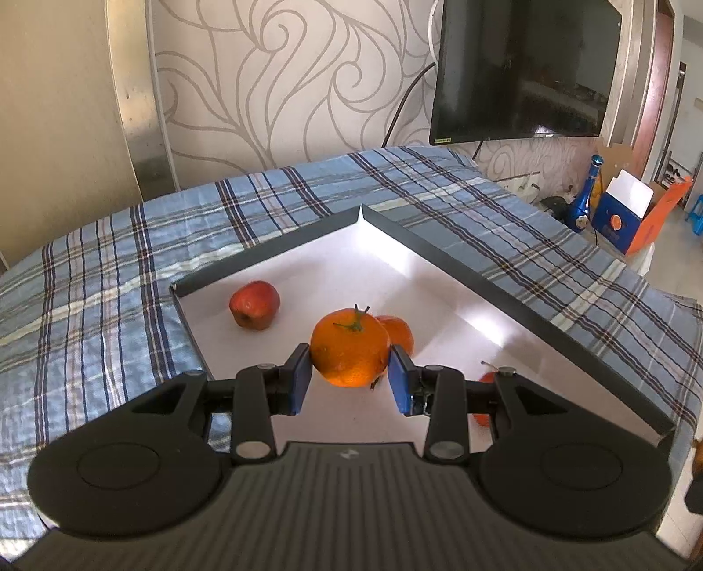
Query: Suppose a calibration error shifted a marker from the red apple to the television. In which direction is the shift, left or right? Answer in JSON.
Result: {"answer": "right"}
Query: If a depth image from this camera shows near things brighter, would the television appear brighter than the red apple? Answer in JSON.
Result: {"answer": "no"}
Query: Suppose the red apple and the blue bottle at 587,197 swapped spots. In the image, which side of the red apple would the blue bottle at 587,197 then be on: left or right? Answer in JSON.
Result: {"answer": "left"}
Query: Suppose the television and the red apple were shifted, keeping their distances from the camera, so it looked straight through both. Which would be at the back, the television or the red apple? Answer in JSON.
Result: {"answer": "the television"}
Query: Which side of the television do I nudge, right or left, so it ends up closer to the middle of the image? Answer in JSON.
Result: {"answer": "right"}
